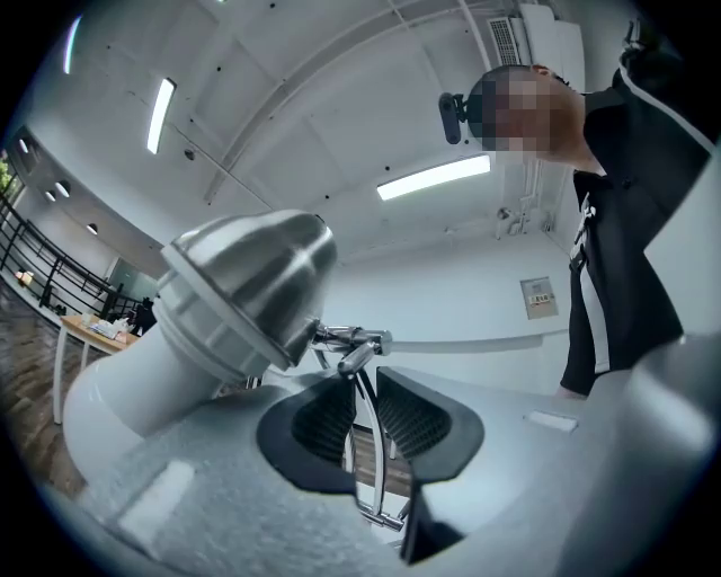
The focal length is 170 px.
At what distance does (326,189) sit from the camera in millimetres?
2374

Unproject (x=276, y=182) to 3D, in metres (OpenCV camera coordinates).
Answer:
(-1.366, -1.634, 2.313)

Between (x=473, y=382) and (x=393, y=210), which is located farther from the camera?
(x=393, y=210)

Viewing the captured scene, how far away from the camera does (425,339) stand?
221.5cm

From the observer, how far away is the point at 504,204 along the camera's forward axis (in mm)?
1857

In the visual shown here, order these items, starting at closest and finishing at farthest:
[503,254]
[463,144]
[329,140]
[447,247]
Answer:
1. [463,144]
2. [329,140]
3. [503,254]
4. [447,247]

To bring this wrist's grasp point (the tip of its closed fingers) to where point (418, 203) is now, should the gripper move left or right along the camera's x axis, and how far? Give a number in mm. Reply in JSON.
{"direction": "right", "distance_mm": 821}

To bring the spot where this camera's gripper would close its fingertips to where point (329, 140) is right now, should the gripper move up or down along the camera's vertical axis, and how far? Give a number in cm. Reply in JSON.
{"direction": "up", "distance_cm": 184.1}

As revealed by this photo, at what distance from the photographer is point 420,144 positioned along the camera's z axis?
5.274 ft

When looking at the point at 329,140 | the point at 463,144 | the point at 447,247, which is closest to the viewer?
the point at 463,144

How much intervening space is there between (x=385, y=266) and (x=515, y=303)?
212.4cm

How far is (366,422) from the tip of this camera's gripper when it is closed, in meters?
2.846

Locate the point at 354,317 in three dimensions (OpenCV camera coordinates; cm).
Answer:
(-13.4, 59.5, 297.0)

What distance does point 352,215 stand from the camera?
2.724 meters

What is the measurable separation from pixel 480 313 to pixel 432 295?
2.380 feet

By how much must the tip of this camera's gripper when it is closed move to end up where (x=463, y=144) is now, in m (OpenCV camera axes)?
(1.169, -1.666, 1.347)

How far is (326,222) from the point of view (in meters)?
2.942

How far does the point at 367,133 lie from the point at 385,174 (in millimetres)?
573

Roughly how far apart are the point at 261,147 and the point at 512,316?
3972 millimetres

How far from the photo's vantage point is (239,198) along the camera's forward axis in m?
2.567

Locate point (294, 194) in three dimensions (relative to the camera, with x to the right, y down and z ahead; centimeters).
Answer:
(-110.8, -147.6, 250.2)

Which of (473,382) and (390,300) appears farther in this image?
(390,300)

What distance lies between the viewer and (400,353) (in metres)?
2.349

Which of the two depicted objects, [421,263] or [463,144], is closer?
[463,144]

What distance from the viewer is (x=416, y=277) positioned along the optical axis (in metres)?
2.668

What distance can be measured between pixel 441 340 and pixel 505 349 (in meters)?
0.837

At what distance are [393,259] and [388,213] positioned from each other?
854 mm
